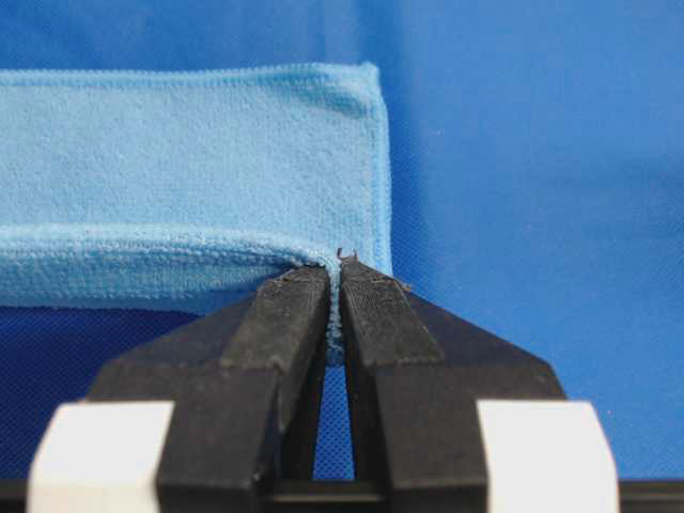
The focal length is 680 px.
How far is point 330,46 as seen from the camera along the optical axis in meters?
0.216

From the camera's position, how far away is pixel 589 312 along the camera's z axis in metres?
0.188

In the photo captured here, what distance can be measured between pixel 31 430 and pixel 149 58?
0.115 meters

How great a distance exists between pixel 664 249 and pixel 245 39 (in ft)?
0.466

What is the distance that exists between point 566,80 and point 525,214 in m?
0.052

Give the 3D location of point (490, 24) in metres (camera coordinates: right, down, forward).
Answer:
(0.053, -0.075, 0.224)

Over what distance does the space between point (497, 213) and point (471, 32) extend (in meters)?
0.066

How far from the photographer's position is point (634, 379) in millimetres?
181

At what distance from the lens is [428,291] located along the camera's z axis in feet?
0.615

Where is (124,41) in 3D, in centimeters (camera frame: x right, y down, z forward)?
(-6.4, -6.6, 21.2)

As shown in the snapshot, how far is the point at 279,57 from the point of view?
0.214 meters

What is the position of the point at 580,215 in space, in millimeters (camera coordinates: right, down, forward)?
(74, -11, 199)

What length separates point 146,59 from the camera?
8.30 inches

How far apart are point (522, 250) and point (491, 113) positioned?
0.046 m

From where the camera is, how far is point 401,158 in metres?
0.202

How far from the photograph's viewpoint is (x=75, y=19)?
214mm

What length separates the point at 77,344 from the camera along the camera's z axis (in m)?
0.173
